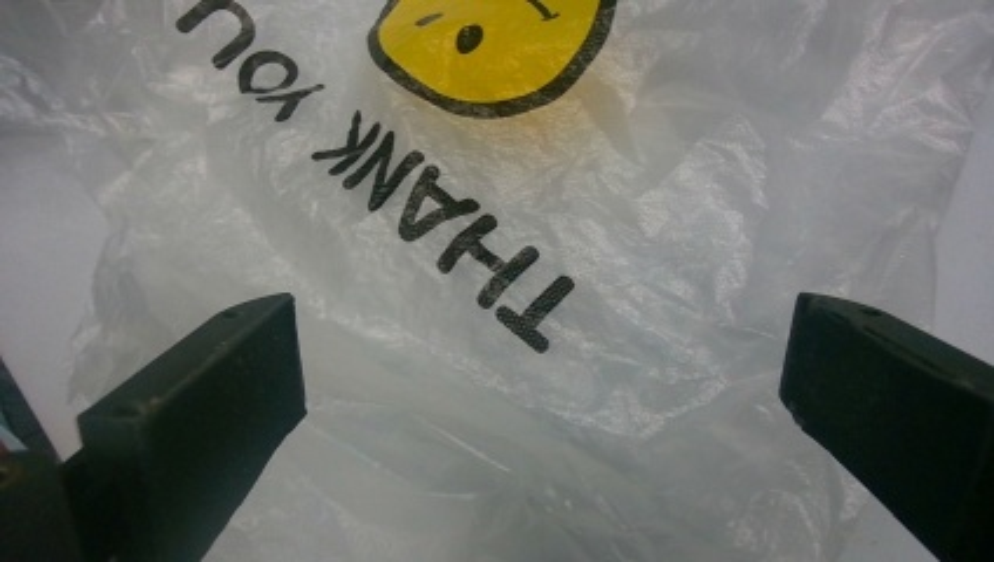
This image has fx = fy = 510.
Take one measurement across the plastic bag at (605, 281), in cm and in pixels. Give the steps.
Physical size: about 30.7 cm
Endpoints: (94, 281), (931, 281)
Size in pixels = 931 - 94 = 837 px
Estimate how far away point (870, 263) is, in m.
0.163
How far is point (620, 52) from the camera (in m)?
0.178
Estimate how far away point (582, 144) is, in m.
0.174
